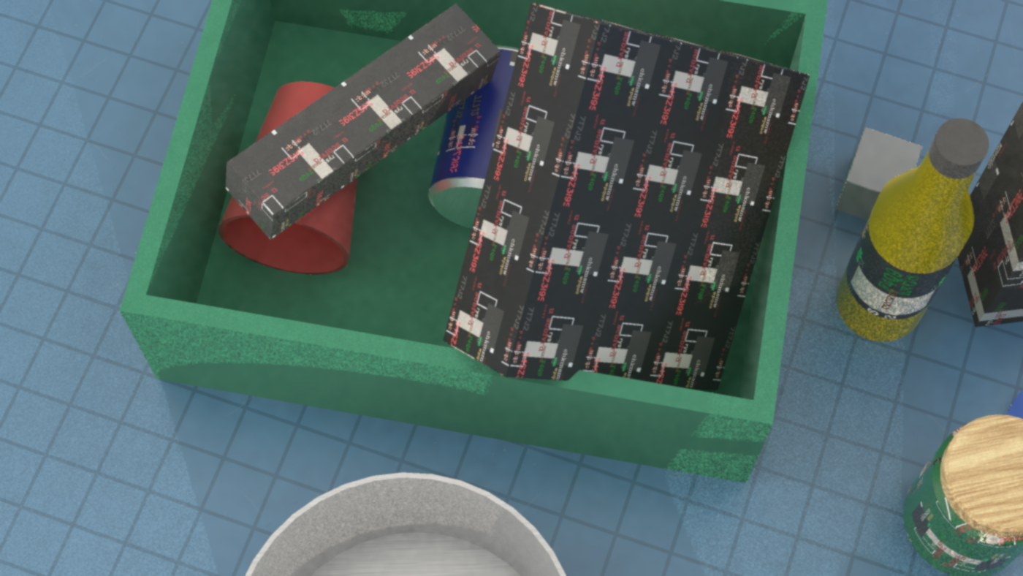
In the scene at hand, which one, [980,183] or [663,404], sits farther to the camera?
[980,183]

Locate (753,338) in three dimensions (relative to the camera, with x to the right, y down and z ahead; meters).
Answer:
(0.156, 0.032, 1.103)

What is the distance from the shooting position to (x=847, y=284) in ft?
3.720

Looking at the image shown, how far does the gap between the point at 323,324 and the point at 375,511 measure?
0.536 feet

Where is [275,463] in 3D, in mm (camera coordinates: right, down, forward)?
(-155, 116, 1123)

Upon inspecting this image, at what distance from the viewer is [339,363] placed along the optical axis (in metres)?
1.051

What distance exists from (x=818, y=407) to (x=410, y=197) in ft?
1.039

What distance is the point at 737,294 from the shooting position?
3.563 feet

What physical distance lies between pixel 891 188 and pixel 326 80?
0.426 meters

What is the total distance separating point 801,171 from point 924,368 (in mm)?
177

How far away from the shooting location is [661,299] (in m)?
1.046

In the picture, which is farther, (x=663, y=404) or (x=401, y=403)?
(x=401, y=403)

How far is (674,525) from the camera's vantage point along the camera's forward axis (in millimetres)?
1107

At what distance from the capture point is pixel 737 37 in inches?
45.75

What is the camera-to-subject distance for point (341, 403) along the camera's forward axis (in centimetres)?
112.2

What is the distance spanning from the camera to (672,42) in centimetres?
98.7

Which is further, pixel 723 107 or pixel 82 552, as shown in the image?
pixel 82 552
